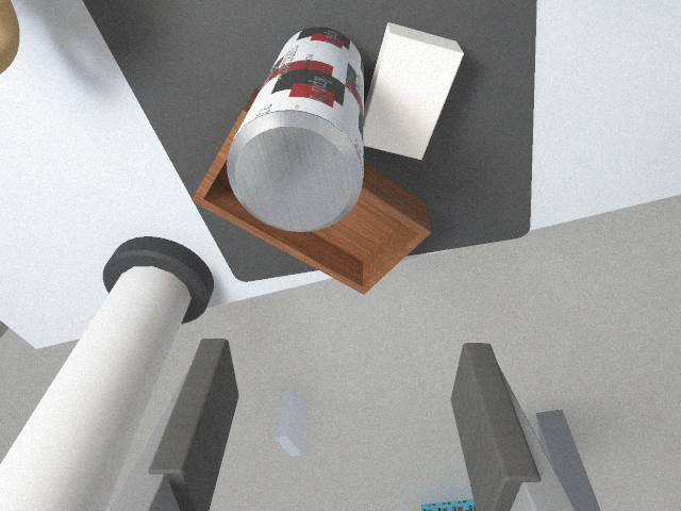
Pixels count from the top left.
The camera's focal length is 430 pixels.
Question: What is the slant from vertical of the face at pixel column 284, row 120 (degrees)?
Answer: 46

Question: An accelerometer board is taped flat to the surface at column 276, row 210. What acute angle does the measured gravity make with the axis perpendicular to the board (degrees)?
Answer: 0

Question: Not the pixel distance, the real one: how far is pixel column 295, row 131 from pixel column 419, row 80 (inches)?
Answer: 4.8

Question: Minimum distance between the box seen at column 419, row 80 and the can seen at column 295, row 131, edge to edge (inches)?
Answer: 0.2

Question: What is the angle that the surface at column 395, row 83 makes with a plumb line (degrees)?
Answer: 90

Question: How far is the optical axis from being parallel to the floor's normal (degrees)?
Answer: 40

